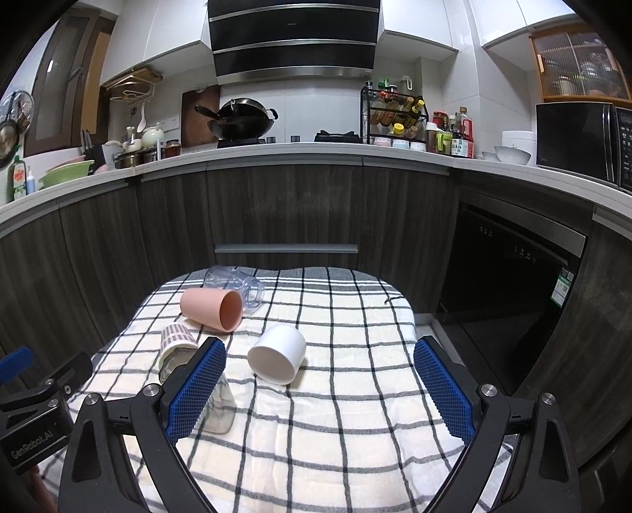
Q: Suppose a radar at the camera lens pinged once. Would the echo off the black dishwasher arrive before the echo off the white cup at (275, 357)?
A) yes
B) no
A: B) no
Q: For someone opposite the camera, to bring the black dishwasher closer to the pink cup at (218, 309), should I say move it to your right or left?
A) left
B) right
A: B) right
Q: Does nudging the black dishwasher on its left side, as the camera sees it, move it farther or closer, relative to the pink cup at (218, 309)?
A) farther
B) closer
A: A) farther
